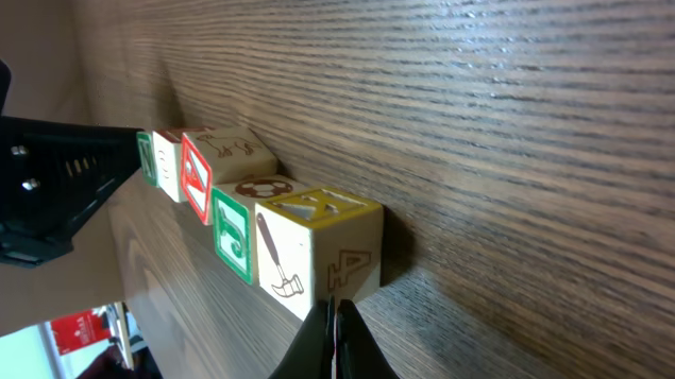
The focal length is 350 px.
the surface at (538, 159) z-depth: 7.3cm
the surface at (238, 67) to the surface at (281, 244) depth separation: 5.8cm
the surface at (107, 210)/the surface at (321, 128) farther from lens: the surface at (107, 210)
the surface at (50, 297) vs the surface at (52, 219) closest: the surface at (52, 219)
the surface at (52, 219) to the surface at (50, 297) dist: 50.3cm
